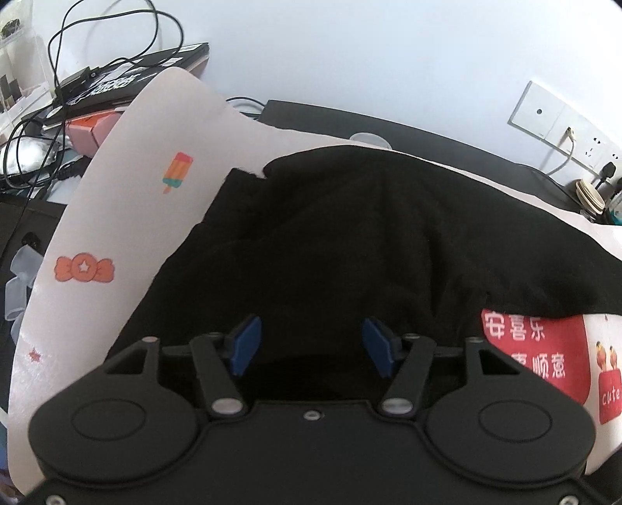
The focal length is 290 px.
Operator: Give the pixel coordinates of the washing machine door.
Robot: No washing machine door in view.
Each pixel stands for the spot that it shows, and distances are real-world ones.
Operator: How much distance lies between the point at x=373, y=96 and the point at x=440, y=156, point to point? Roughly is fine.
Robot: 0.16 m.
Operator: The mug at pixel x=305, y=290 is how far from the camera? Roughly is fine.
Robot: Not in this picture.
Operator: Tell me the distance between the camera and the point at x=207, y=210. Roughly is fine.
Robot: 0.25 m.
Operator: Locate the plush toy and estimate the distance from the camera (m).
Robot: Not in frame.
